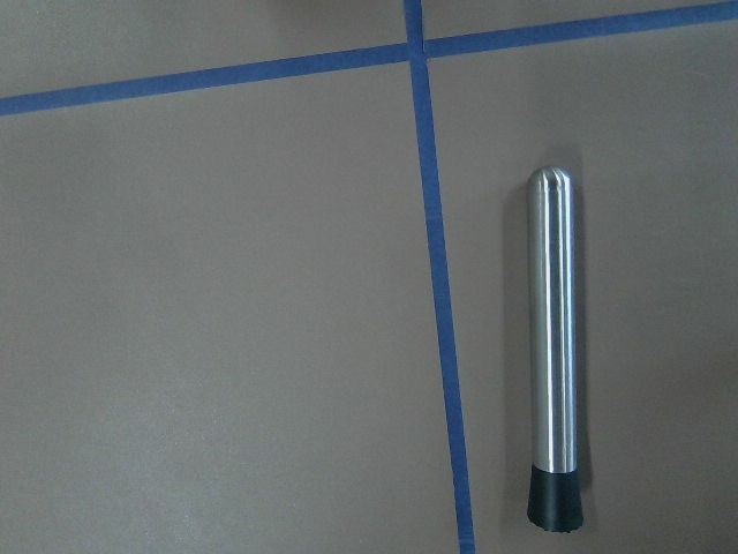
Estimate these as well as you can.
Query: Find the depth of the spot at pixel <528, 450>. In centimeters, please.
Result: approx. 33.1 centimeters
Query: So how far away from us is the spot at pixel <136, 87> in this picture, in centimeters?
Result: approx. 30.6 centimeters
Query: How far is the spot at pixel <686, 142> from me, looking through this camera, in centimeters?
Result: approx. 30.1 centimeters
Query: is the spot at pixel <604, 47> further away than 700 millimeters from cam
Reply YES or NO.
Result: NO
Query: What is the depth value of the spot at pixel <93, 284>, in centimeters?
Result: approx. 32.4 centimeters
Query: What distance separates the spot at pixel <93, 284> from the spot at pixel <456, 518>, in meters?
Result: approx. 0.267 meters
